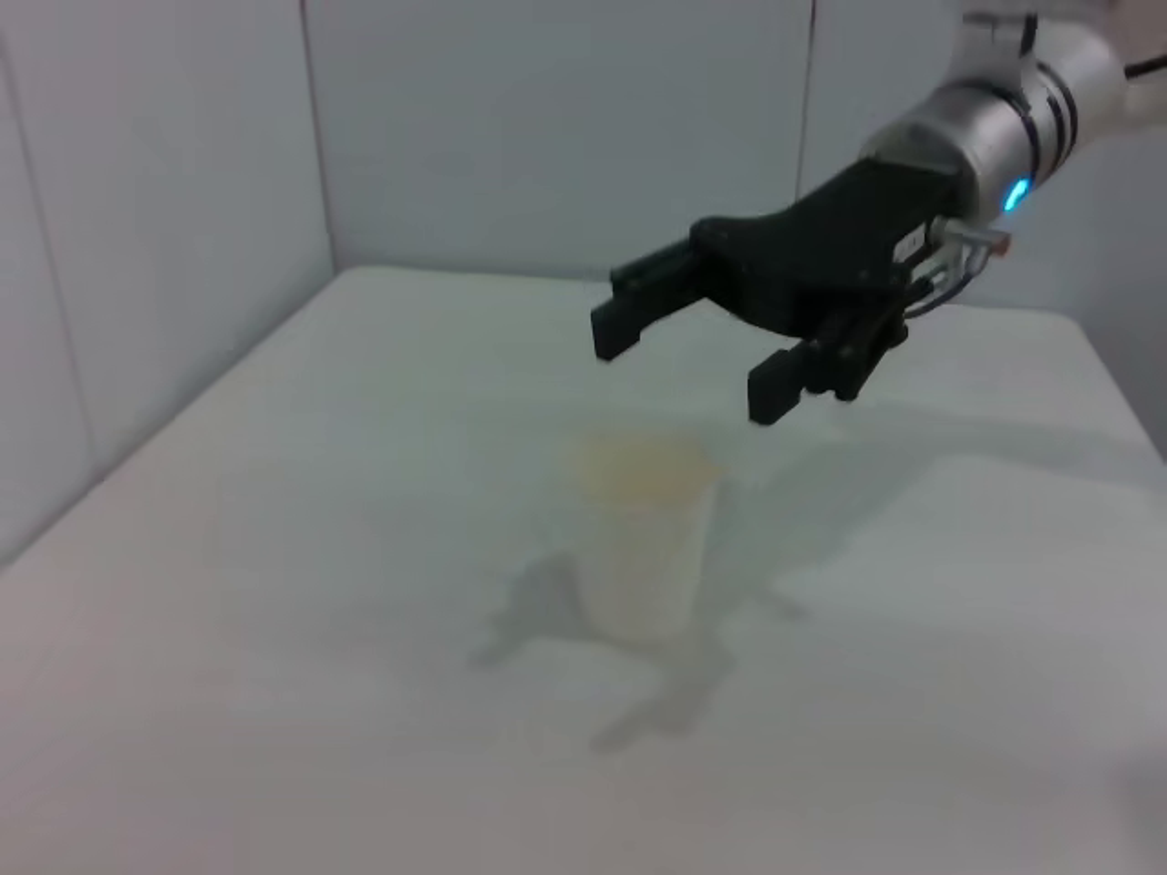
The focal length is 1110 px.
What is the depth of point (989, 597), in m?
0.545
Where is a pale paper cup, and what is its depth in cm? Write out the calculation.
Location: (639, 542)
Edge pixels: (648, 432), (648, 644)
Apparent size = 644 − 432 = 212 px
Actual size ≈ 9.6 cm
Depth = focal length × actual size ÷ apparent size = 1110 × 9.6 ÷ 212 = 50.3 cm
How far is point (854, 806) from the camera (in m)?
0.421
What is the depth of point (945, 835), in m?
0.410
